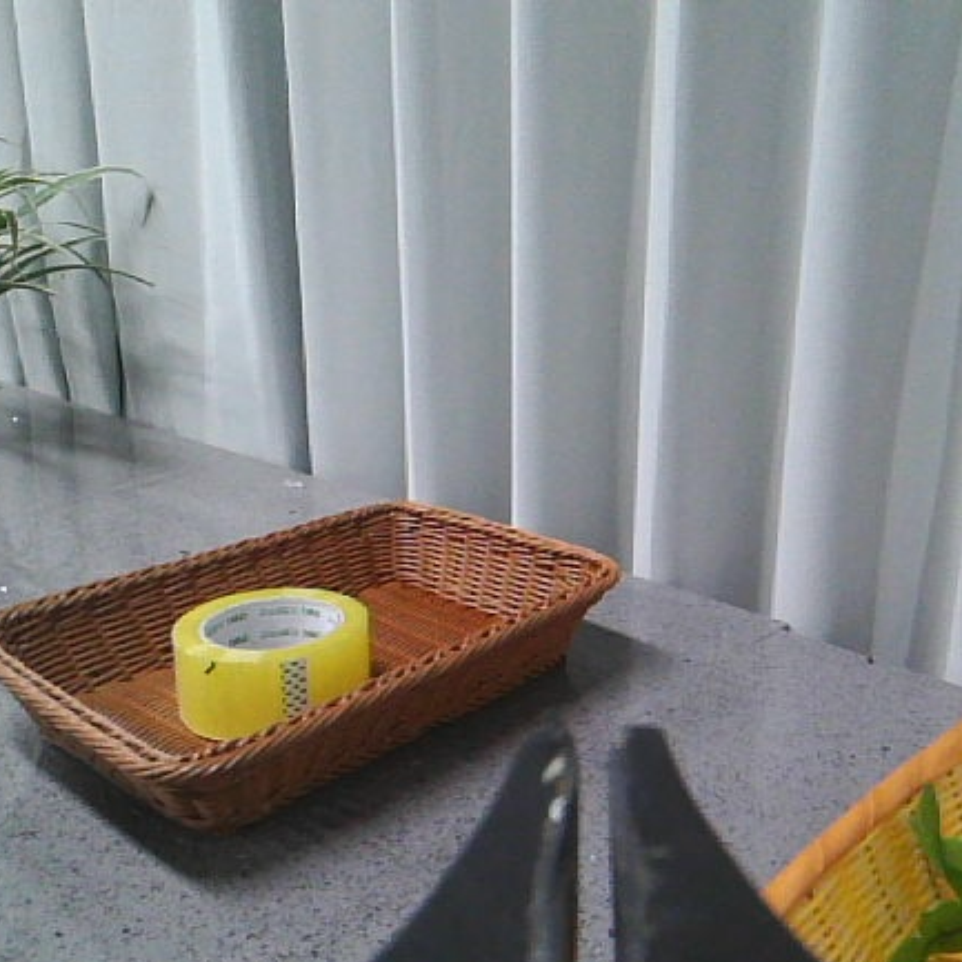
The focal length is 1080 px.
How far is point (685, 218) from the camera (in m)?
0.762
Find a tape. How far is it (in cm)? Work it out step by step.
Pixel: (265, 654)
Edge pixels: (176, 674), (367, 646)
Span in pixels = √((367 - 176)² + (674 - 646)²) = 193 px
Real span ≈ 10.5 cm
Distance from the camera = focal length · real span / span in pixels = 1080 · 10.5 / 193 = 58.8 cm
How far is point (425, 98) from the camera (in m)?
0.885
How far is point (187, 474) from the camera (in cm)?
110.9
